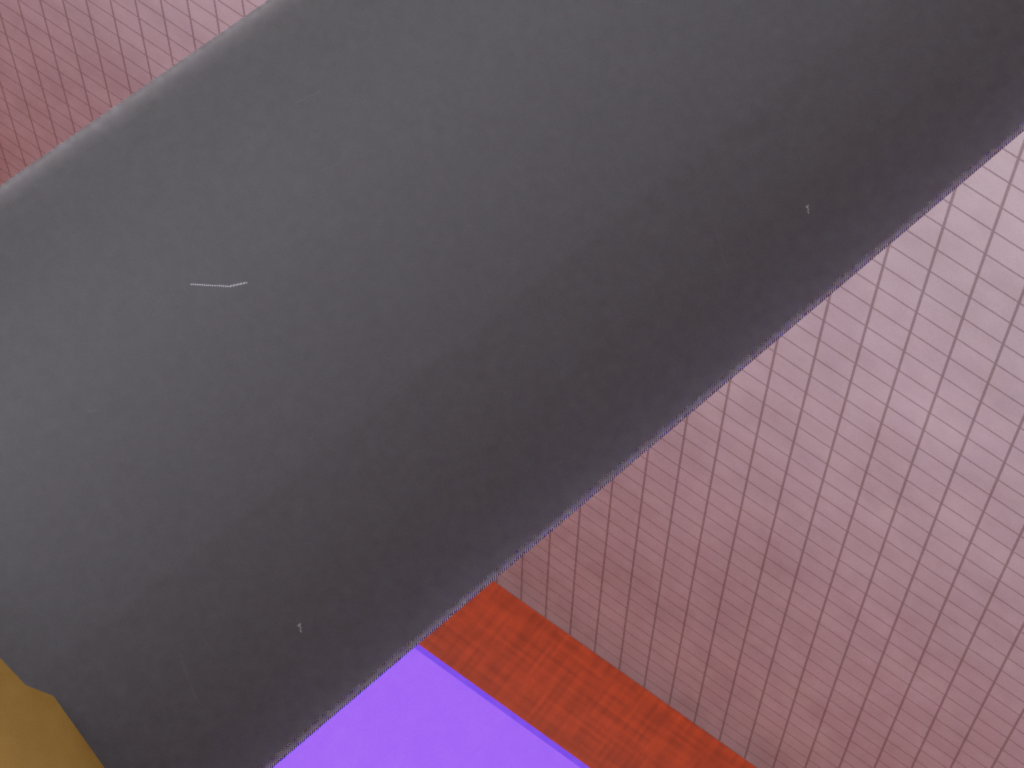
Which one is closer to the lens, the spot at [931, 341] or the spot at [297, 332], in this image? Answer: The spot at [297, 332]
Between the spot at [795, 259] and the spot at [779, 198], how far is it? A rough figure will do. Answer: 12 mm
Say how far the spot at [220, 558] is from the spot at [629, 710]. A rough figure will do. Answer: 1410 mm
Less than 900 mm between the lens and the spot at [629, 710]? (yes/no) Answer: No
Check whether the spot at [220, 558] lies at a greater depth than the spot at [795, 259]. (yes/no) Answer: No
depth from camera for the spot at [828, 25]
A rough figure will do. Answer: 397 mm
